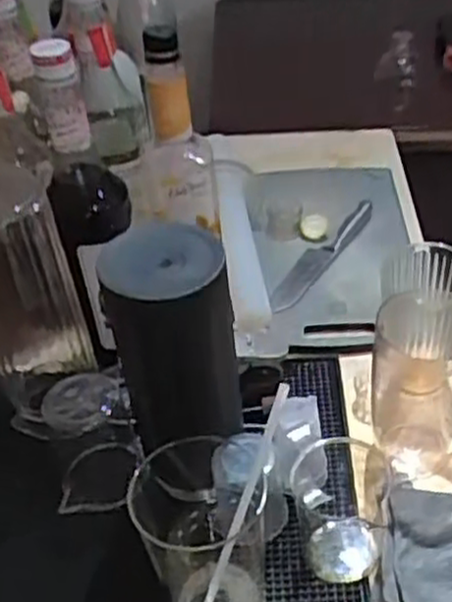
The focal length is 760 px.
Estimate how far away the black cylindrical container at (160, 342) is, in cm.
56.1
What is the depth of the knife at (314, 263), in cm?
86.3
